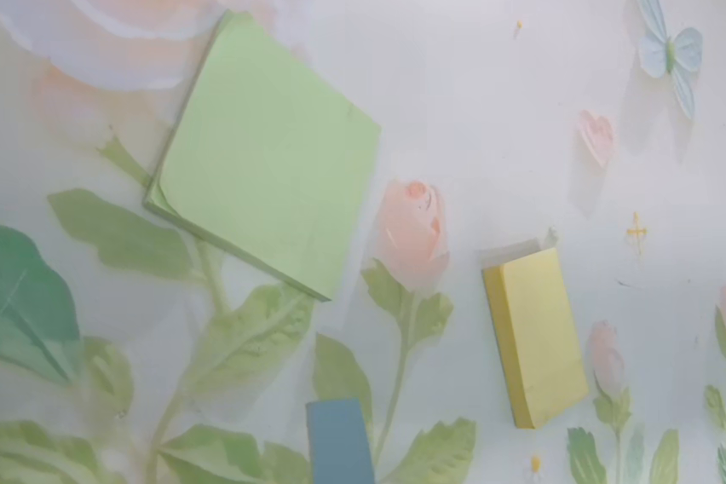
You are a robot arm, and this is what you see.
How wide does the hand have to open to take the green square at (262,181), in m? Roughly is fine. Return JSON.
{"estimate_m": 0.08}
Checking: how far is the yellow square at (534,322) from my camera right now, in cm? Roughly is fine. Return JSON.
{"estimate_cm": 29}
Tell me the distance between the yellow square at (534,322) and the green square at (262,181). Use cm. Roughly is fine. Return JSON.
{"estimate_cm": 16}
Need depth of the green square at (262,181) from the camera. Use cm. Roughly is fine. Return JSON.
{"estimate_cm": 22}
